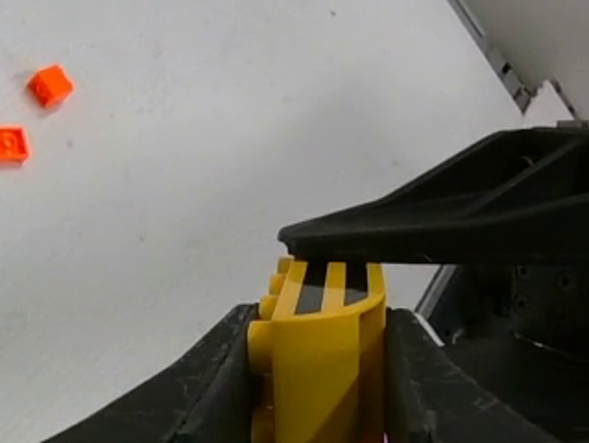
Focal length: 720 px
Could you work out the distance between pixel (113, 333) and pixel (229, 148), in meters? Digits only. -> 0.149
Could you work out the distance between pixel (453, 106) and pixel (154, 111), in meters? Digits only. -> 0.320
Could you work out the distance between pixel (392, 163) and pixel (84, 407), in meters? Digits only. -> 0.315
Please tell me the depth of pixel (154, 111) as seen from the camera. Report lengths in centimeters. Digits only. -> 44.6
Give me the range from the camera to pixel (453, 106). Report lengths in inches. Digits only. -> 26.1
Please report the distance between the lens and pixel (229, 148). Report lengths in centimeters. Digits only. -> 47.4
